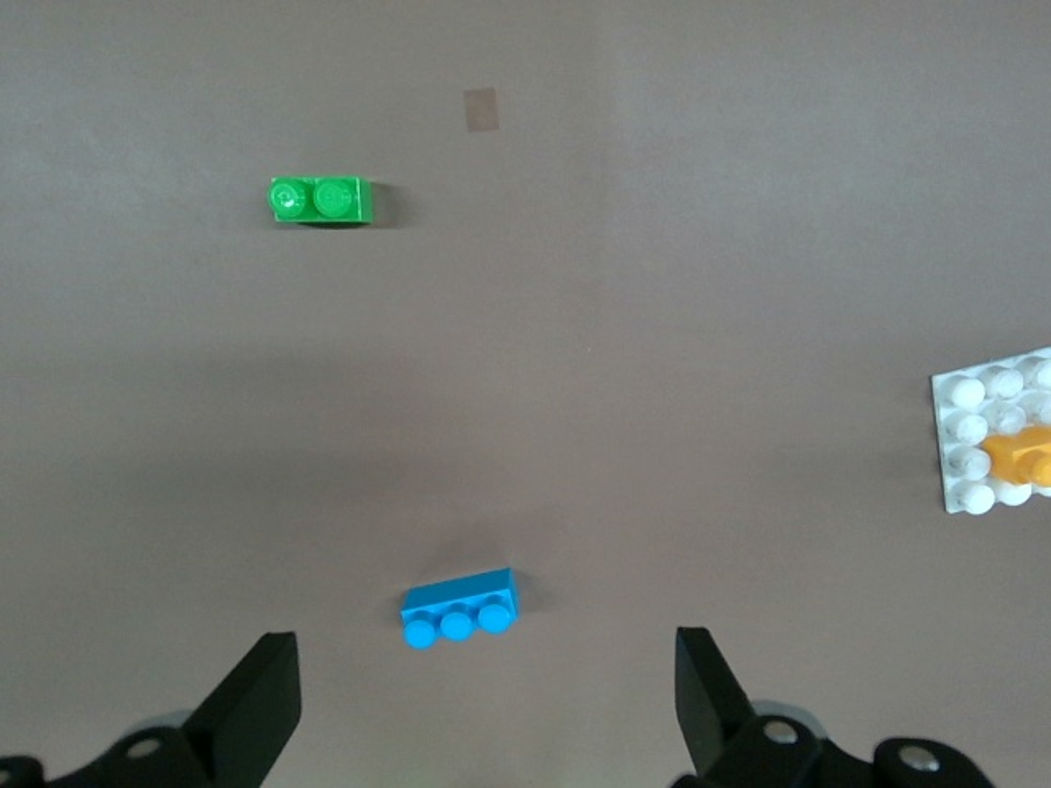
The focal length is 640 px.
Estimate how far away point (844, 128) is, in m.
0.49
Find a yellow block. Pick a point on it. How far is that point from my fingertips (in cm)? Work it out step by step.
Where the fingertips would meet: at (490, 641), depth ≈ 16.4 cm
Yellow block: at (1018, 453), depth ≈ 50.9 cm
Forward = object depth - fingertip depth = 50.9 - 16.4 = 34.5 cm
Right of the fingertips ≈ 40.5 cm
Down from the fingertips ≈ -2.0 cm
Straight-line distance = √(forward² + right² + down²) = √(34.5² + 40.5² + (-2.0)²) = 53.2 cm
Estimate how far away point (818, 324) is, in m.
0.52
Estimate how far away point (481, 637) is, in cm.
58.2
